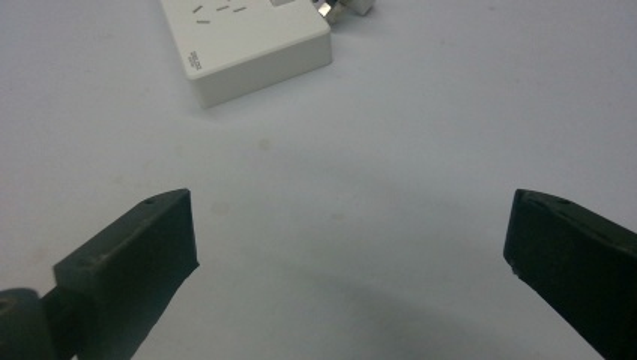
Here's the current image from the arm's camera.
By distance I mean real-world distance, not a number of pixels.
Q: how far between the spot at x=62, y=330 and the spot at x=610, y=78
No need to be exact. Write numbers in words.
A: Twenty-seven centimetres
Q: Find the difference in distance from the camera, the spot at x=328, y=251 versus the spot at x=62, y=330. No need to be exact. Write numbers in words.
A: Ten centimetres
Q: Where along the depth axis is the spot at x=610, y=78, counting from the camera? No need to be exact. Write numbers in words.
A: Nineteen centimetres
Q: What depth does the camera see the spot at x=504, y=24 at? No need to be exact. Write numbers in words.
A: Twenty-two centimetres
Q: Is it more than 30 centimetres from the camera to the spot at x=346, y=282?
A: No
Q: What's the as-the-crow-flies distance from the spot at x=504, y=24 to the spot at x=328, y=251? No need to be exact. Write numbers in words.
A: Nineteen centimetres
